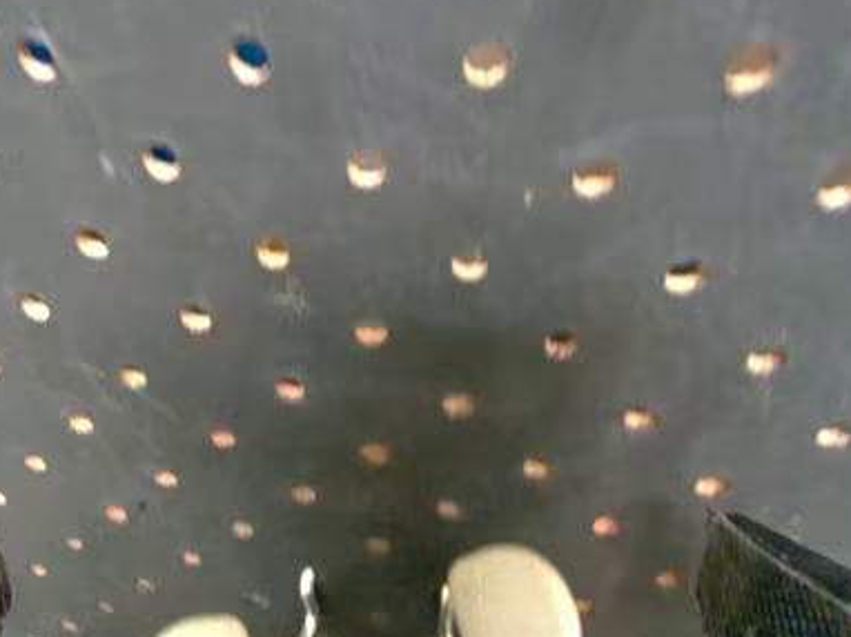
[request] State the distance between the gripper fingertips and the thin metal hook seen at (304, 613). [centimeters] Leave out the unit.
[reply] 7.0
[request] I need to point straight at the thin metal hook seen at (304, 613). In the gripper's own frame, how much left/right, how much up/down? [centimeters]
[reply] left by 0.8, down by 5.7
